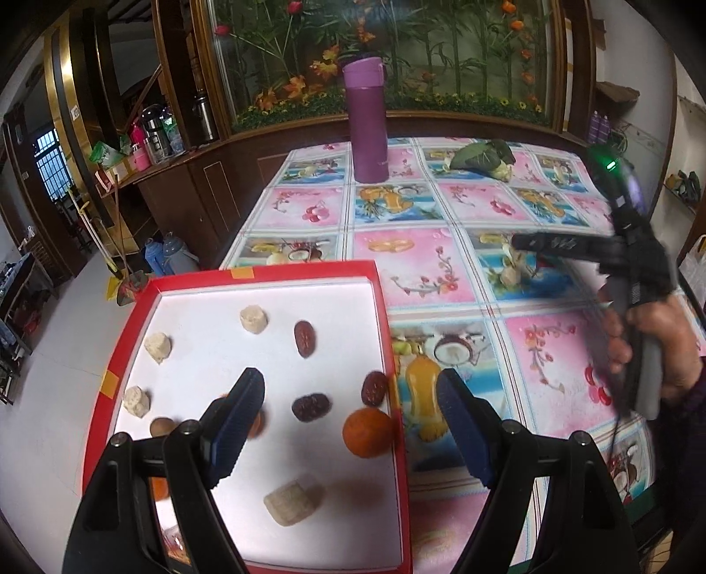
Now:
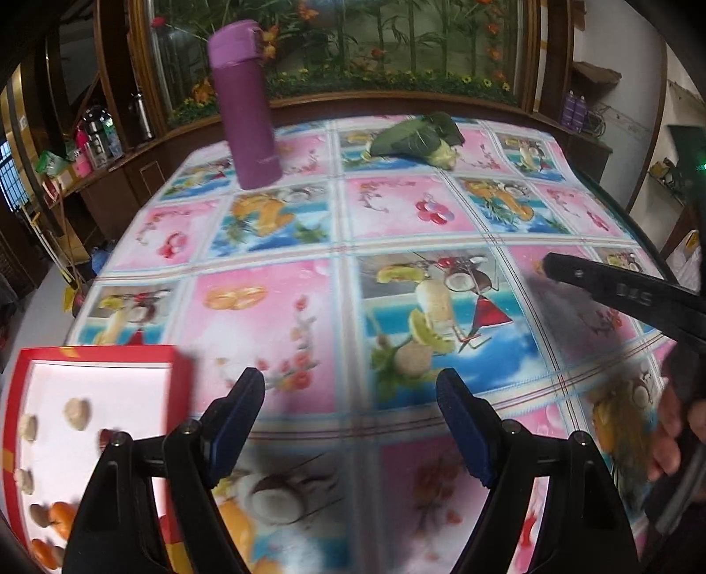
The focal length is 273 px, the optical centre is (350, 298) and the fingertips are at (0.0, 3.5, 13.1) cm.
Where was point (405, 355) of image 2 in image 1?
[506, 276]
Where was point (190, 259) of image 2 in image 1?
[339, 223]
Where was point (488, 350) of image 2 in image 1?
[546, 279]
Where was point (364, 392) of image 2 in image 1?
[488, 293]
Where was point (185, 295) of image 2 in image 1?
[346, 243]
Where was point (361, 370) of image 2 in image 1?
[483, 282]
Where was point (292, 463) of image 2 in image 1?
[458, 327]
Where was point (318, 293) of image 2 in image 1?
[448, 245]
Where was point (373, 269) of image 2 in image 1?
[476, 235]
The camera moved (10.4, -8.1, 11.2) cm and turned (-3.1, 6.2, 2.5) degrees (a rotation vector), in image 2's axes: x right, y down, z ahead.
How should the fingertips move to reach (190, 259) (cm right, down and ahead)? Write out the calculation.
Match in image 1: (339, 223)
Lens distortion: too large to triangulate
Depth ~ 24.1 cm
Right of the camera ~ -16.2 cm
Down from the camera ~ -4.0 cm
From the fingertips = (right, down, depth) - fingertips = (-16.2, -4.0, 24.1) - (0.0, 3.5, 13.1) = (-16.2, -7.5, 11.0) cm
Would the fingertips close on that exact spot? no
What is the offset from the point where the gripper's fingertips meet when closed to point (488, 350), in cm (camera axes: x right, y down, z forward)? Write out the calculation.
Match in image 1: (546, 279)
Lens distortion: too large to triangulate
Depth ~ 16.5 cm
Right of the camera ~ 9.3 cm
Down from the camera ~ 3.5 cm
From the fingertips = (right, down, depth) - fingertips = (9.3, 3.5, 16.5) - (0.0, 3.5, 13.1) = (9.3, 0.0, 3.4) cm
Would the fingertips close on that exact spot? no
